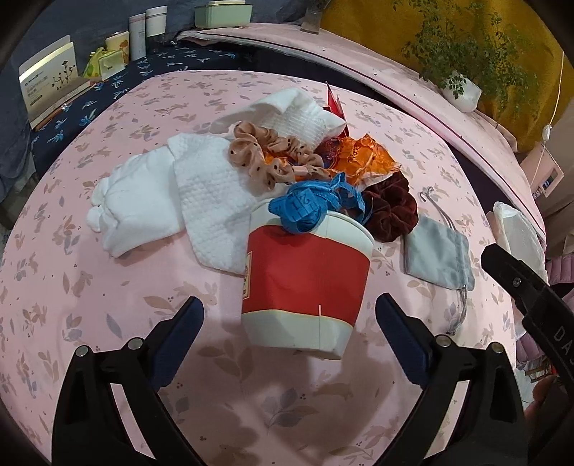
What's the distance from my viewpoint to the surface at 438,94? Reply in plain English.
Estimated at 55.5 centimetres.
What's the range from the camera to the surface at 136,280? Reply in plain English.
Estimated at 12.6 centimetres.
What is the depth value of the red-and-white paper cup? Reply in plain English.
That's 10.8 centimetres.
